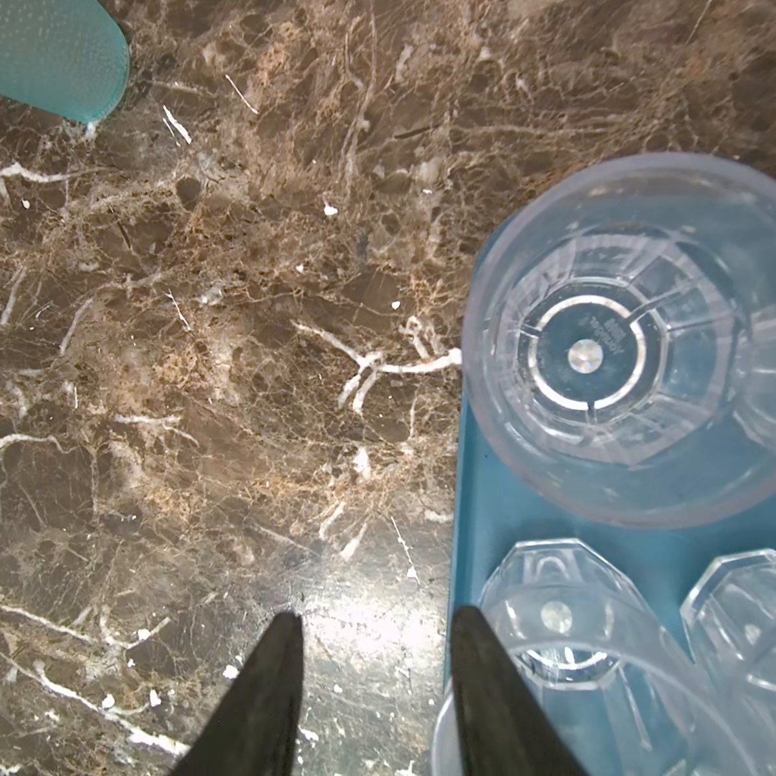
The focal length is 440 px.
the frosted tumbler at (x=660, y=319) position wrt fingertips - right 4.5 inches, up 1.3 inches, forward 4.2 inches
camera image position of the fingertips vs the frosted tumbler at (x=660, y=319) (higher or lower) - lower
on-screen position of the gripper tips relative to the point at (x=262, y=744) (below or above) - above
